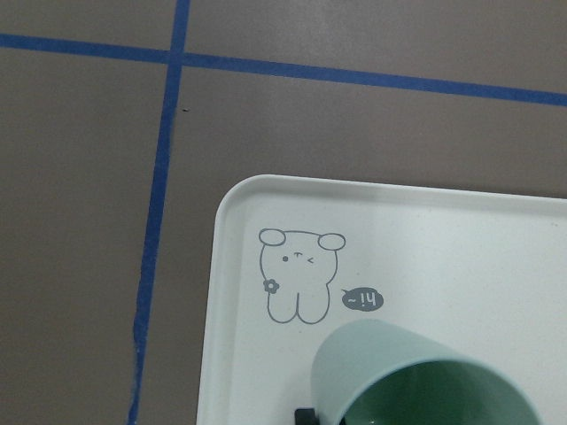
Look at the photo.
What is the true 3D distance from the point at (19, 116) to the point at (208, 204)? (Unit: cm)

~14.4 cm

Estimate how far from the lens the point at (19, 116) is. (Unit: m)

~0.281 m

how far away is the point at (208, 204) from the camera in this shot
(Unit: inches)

~11.2 in

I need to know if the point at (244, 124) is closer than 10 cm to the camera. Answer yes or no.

no

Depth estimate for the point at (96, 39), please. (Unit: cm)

~29.0 cm

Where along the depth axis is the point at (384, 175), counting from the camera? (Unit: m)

~0.293 m

